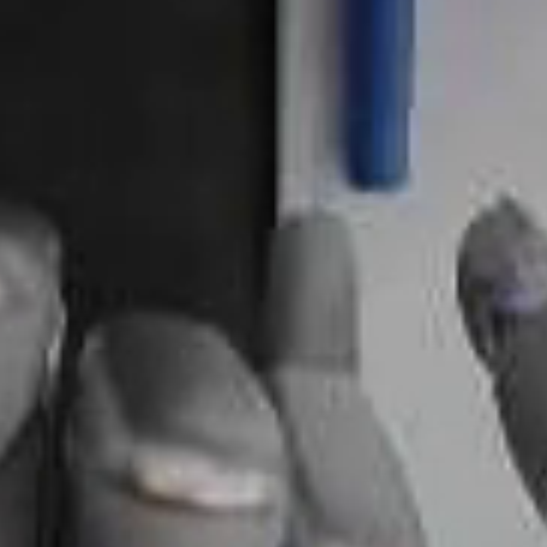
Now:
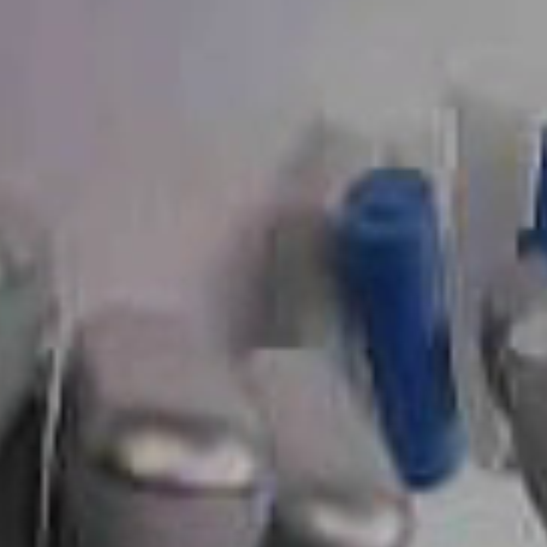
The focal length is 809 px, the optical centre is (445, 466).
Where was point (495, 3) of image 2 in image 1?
out of view
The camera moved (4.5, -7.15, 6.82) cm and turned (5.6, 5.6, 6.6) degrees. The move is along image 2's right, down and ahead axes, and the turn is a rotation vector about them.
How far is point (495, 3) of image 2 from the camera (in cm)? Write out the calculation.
Same point in image 1: out of view, so can't triangulate
Depth by eye ≈ 14.7 cm
